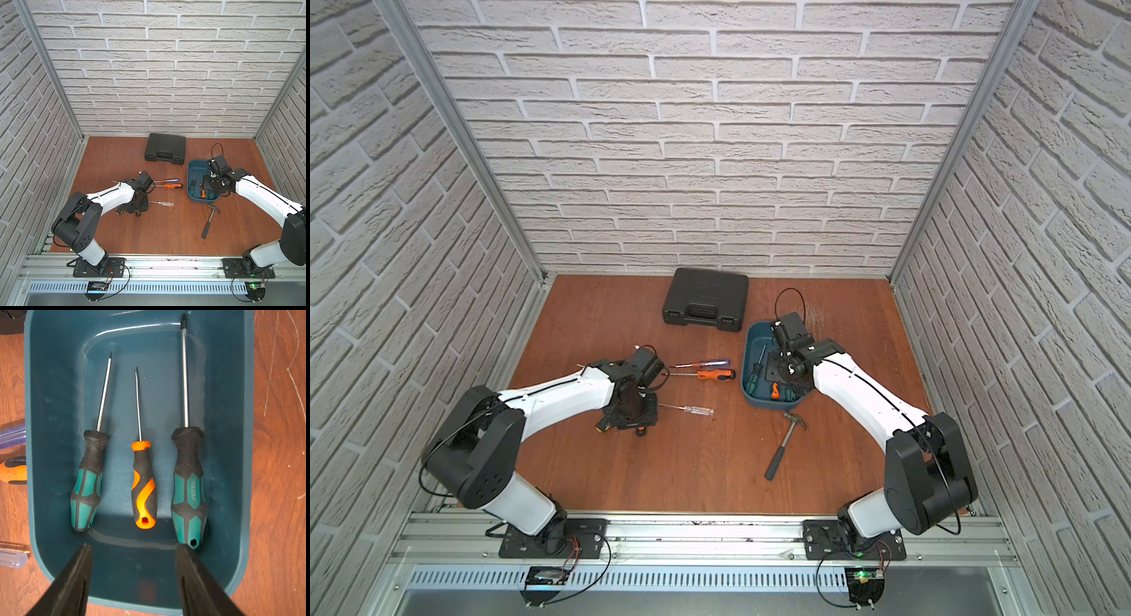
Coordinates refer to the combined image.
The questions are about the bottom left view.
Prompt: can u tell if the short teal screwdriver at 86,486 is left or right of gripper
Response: Should be left.

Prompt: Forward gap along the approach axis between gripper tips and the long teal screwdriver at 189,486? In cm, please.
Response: Something like 6.6 cm.

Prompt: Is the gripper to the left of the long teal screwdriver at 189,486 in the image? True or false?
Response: True

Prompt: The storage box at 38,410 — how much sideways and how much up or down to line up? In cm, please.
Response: Shift 8.5 cm left and 5.4 cm up.

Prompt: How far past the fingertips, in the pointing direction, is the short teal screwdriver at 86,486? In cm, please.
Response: 8.0 cm in the pointing direction.

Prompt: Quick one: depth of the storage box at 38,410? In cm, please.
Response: I'd estimate 15.0 cm.

